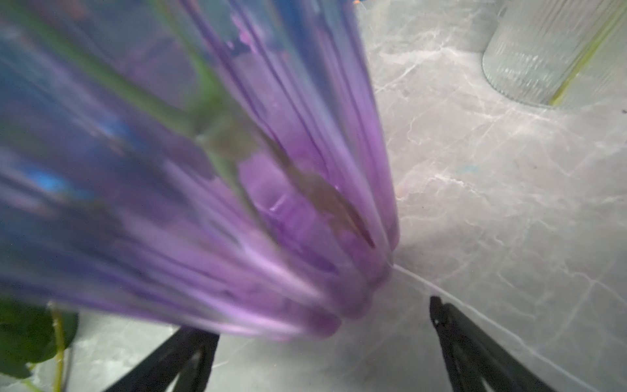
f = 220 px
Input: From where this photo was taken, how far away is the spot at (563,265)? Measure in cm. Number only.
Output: 12.0
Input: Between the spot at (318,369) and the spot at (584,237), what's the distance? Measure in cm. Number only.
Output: 16.4
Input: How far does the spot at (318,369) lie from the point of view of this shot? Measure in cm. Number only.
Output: 12.0
